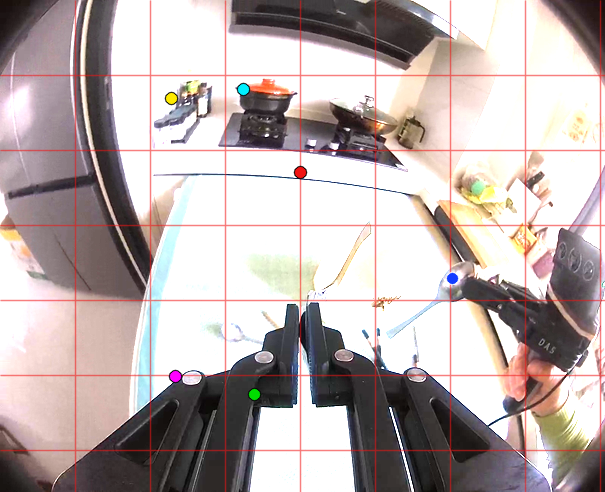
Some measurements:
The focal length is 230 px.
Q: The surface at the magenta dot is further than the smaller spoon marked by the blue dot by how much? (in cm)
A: Around 14.0cm
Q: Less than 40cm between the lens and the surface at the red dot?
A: No
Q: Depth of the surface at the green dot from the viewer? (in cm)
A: Around 6.2cm
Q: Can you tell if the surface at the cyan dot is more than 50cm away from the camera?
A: Yes
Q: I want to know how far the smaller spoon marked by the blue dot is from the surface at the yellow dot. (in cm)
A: Around 109.0cm
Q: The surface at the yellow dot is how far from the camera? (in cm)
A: Around 71.6cm
